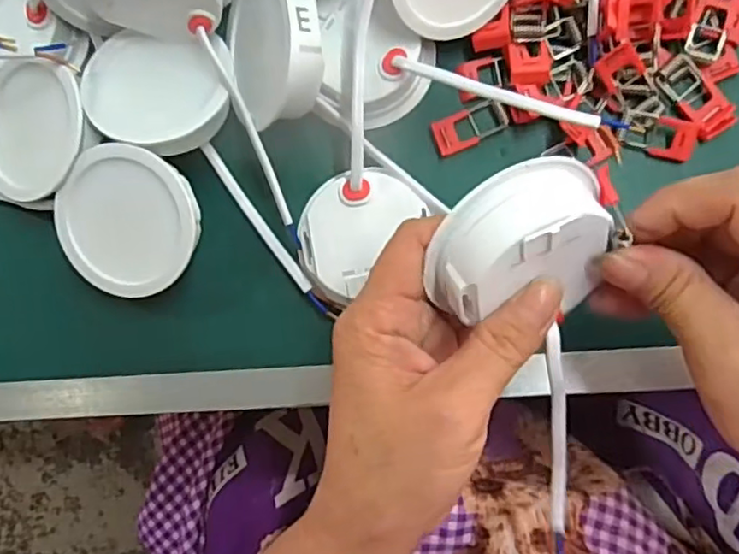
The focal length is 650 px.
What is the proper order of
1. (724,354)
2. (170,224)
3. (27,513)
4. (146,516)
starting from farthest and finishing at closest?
(27,513)
(146,516)
(170,224)
(724,354)

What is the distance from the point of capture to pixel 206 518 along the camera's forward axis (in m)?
0.43

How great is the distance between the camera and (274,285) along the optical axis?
1.077ft

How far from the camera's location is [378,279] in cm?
23.1

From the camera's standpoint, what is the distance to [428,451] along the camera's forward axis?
0.694 ft

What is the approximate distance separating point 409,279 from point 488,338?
3.4cm

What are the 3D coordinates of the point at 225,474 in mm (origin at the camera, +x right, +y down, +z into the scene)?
(-94, 129, 425)

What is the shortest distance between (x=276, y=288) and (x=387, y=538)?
147mm

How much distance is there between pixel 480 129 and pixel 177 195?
15.0 centimetres

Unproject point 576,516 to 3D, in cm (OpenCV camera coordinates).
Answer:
(10.5, 12.2, 32.9)

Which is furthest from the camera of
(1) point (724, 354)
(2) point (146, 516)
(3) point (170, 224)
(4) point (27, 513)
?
(4) point (27, 513)

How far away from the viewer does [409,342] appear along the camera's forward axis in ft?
0.75

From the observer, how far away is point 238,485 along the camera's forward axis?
0.42 metres

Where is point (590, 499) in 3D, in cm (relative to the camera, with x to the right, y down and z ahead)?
(11.4, 11.5, 33.5)

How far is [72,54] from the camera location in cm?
34.1

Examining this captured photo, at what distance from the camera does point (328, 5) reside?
1.028 feet

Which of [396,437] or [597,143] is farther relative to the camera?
[597,143]

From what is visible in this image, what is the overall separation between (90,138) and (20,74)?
0.05 meters

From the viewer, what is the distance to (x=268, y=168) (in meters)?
0.31

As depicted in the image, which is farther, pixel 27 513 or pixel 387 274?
pixel 27 513

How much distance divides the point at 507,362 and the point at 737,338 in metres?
0.07

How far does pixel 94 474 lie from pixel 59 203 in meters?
0.99

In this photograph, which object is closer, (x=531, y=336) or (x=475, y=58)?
(x=531, y=336)
